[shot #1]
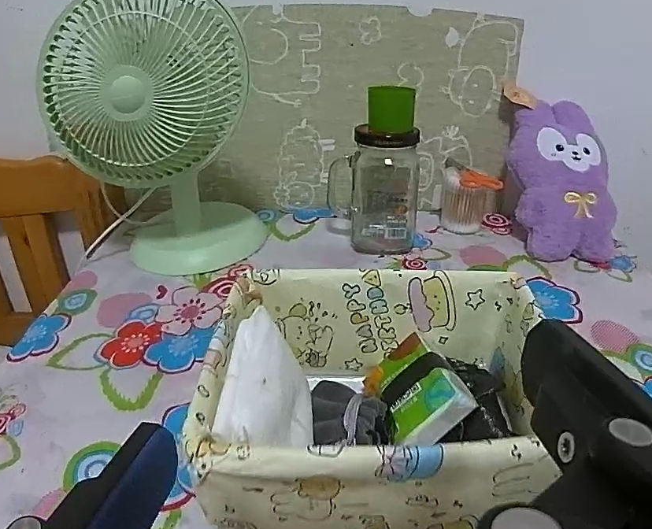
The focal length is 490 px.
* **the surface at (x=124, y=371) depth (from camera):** 37.8 cm
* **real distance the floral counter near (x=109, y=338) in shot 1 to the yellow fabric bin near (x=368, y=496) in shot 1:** 31.7 cm
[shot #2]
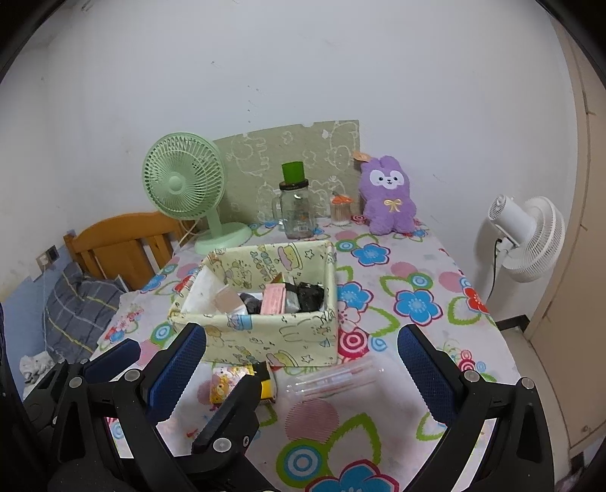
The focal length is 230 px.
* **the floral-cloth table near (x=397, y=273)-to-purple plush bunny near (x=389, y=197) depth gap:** 11.1 cm
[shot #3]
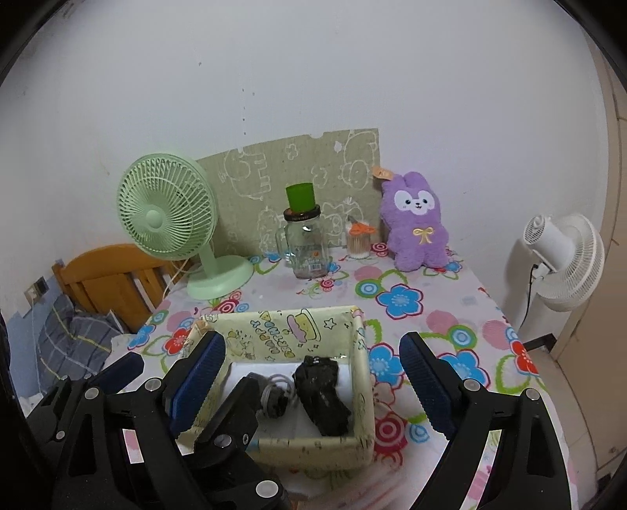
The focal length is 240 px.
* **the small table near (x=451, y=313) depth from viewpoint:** 33.9 cm
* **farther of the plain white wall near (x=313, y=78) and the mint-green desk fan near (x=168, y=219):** the plain white wall
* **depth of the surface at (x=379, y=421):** 22.1 cm
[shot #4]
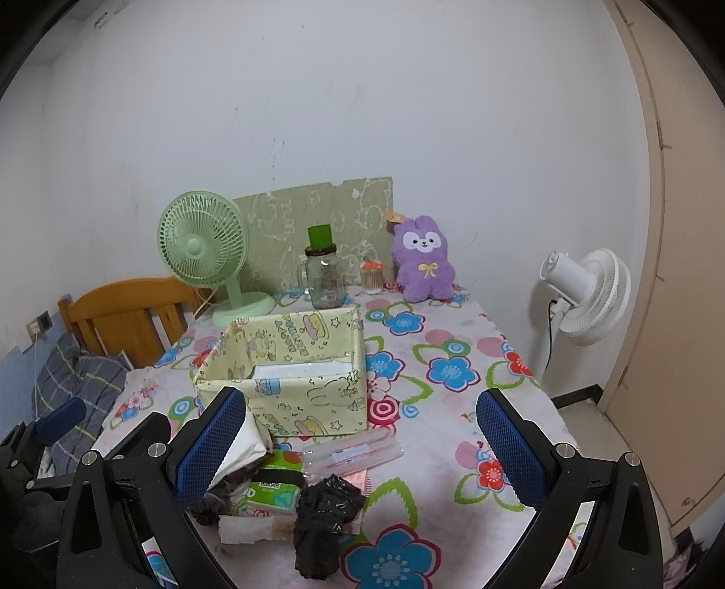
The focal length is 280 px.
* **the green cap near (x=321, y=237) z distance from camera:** 58.0 cm
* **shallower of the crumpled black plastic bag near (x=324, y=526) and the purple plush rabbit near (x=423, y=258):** the crumpled black plastic bag
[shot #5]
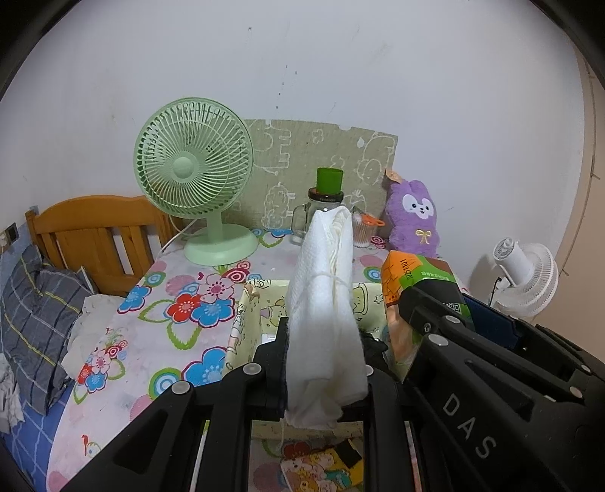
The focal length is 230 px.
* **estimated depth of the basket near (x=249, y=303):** 24.3 cm
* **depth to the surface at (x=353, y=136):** 49.0 cm
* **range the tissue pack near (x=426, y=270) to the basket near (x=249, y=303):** 18.0 cm
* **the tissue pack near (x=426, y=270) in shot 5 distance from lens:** 13.0 cm
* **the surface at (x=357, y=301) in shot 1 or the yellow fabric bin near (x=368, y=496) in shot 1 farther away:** the surface at (x=357, y=301) in shot 1
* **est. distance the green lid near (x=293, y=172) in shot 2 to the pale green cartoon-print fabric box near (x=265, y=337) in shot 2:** 39.3 cm
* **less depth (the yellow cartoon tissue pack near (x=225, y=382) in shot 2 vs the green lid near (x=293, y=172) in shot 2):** the yellow cartoon tissue pack
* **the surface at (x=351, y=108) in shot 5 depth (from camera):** 45.2 cm
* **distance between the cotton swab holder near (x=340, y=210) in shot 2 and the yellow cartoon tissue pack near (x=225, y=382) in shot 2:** 48.8 cm
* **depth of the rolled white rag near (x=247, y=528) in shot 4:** 18.3 cm
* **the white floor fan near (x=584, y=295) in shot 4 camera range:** 56.6 cm
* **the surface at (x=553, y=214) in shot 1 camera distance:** 52.0 cm
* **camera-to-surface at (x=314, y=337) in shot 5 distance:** 6.4 cm
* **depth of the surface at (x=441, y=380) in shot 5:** 4.8 cm
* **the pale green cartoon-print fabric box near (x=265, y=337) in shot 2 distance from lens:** 23.5 cm
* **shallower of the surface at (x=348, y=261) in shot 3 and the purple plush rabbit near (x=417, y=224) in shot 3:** the purple plush rabbit near (x=417, y=224) in shot 3
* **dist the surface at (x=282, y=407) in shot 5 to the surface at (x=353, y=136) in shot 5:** 56.7 cm
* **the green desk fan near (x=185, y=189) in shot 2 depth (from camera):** 44.7 cm
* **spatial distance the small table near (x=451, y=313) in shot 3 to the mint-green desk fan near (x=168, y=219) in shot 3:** 49.4 cm
